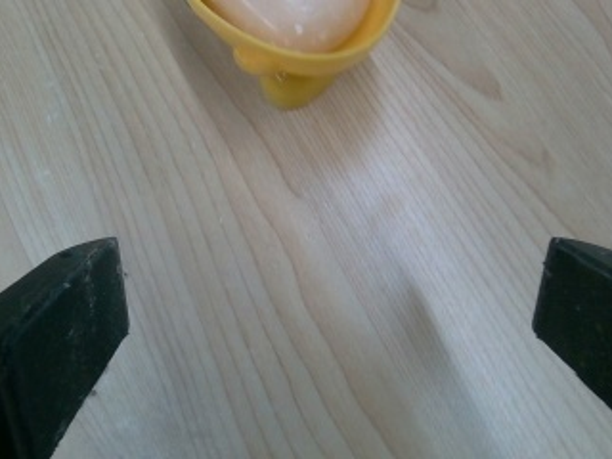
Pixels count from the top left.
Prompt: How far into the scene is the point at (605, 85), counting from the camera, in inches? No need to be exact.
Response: It's 7in away.

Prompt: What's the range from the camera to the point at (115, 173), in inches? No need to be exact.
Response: Roughly 7in.

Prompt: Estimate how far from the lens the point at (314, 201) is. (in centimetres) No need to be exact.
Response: The camera is 17cm from the point at (314, 201).

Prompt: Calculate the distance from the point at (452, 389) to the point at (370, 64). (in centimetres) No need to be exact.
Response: Somewhere around 14cm.

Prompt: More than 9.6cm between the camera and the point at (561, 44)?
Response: yes

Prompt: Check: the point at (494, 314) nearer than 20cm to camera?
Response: yes

